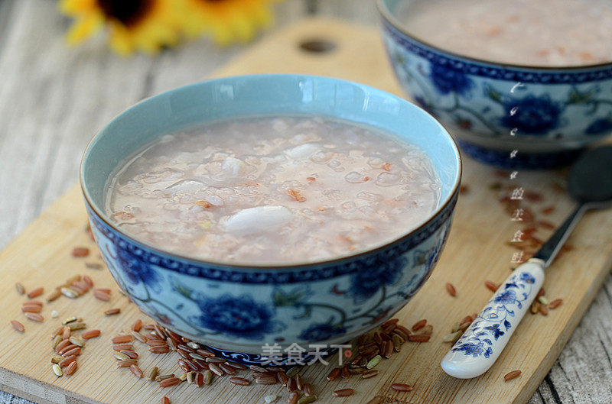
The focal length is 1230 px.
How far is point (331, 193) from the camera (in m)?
0.407
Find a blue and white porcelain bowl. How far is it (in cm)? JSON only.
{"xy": [258, 289], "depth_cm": 35.7}
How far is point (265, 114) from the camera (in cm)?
46.5
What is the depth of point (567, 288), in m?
0.456
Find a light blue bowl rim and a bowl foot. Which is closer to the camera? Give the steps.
Light blue bowl rim: at (281, 266), depth ~ 35.3 cm
Bowl foot: at (519, 157), depth ~ 52.9 cm
Comparison: 35.3 < 52.9
Closer to the camera: light blue bowl rim
